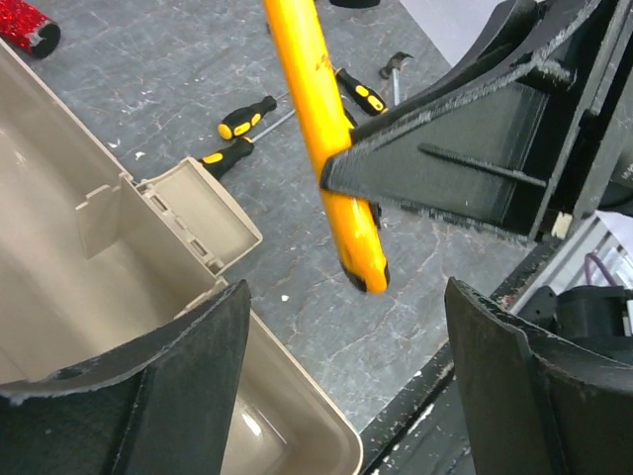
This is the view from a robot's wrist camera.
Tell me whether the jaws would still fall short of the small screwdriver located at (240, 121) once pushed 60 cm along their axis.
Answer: nope
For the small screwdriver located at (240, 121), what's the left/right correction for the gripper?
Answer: left: 4.6 in
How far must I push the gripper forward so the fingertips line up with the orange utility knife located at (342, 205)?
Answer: 1.1 in
